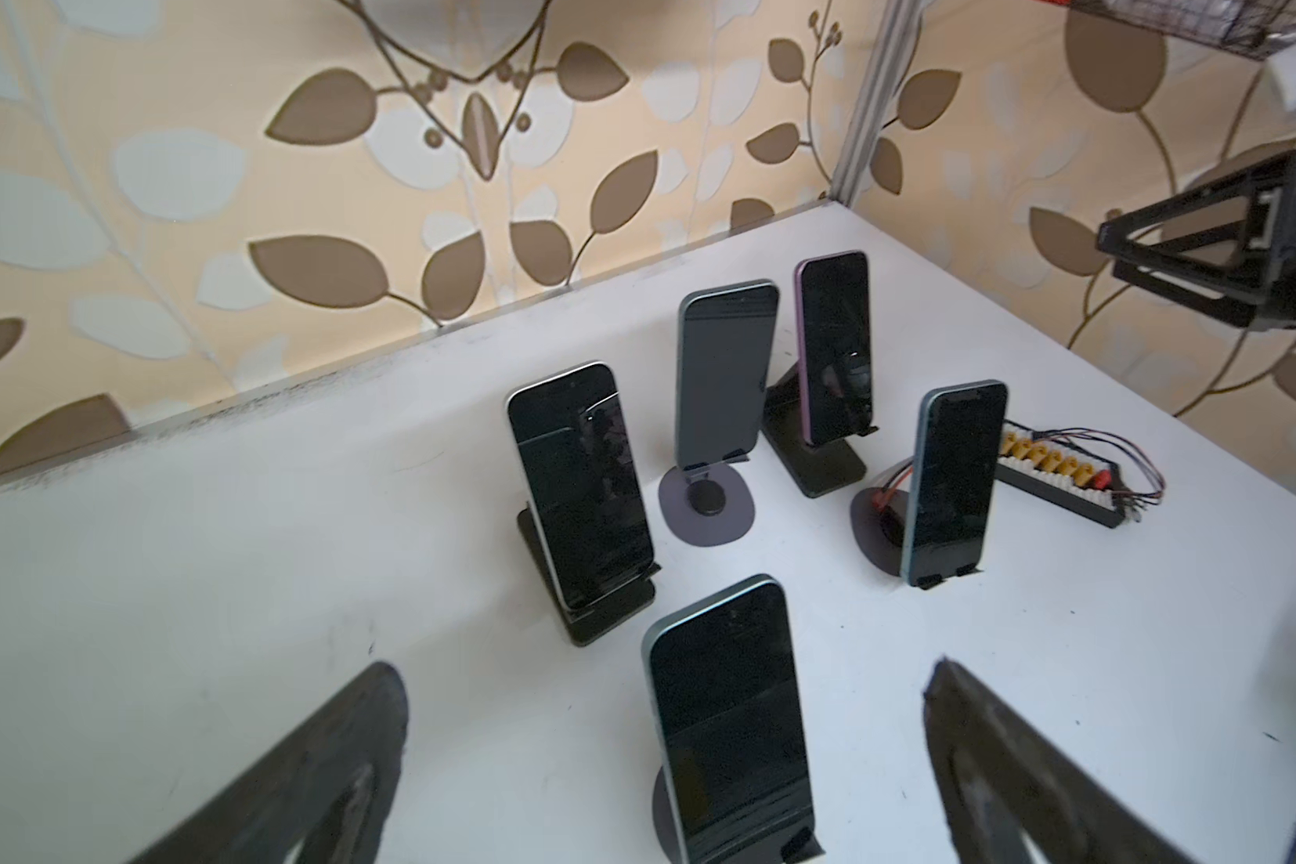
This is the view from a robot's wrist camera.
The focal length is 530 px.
Along its longest axis, the glossy black phone at column 562, row 411 measures one hundred forty-four millimetres.
The width of the glossy black phone at column 562, row 411 is sixty-nine millimetres.
The picture puts the glossy black phone at column 562, row 411 at a depth of three hundred thirteen millimetres.
